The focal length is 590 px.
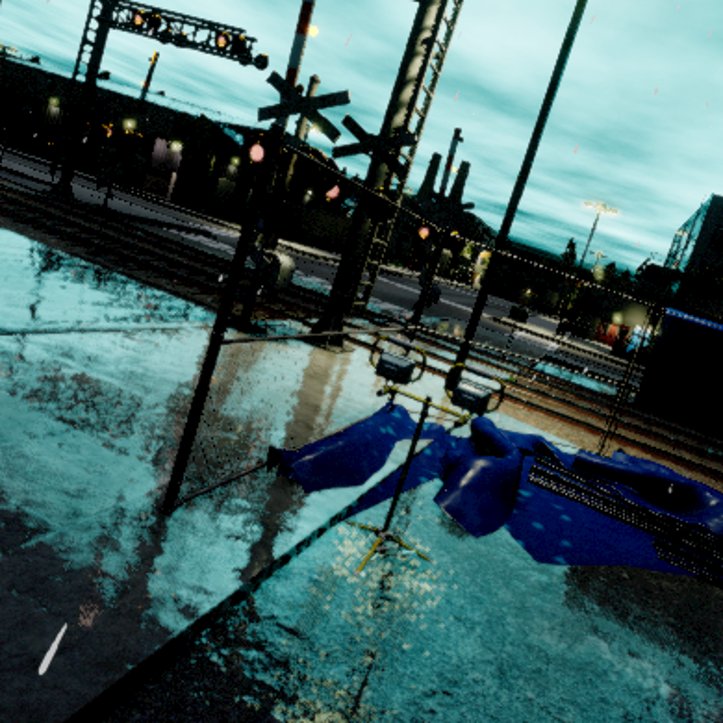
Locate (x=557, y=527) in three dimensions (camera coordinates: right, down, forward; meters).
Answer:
(2.44, 2.03, 7.15)

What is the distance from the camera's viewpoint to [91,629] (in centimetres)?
361

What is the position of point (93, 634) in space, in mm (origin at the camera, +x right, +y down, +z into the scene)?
(-1440, 1497, 3575)

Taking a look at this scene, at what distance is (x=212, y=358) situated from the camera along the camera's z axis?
469 centimetres

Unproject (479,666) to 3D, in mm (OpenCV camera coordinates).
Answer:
(884, 2211, 4358)

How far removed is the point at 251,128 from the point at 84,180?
15.5 meters

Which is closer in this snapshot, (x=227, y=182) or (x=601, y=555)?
(x=601, y=555)

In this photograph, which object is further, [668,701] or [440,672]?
[668,701]

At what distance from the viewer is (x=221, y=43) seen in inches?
929

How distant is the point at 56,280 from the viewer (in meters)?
13.0

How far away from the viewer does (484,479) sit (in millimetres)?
7023

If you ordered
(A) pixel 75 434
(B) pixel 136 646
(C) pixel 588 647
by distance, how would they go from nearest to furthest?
(B) pixel 136 646 → (C) pixel 588 647 → (A) pixel 75 434

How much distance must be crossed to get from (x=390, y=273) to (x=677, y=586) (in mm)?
58380

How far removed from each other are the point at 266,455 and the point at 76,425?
70.9 inches

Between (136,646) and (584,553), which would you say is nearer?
(136,646)

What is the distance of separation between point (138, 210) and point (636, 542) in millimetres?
33361

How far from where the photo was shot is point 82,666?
335 centimetres

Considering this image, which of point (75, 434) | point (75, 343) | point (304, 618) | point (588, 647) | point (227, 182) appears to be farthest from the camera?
point (227, 182)

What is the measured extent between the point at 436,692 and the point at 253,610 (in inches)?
53.6

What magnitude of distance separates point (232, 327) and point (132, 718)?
940 centimetres

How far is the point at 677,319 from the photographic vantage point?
10216mm

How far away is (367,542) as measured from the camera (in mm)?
5648

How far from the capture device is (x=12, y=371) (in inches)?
272
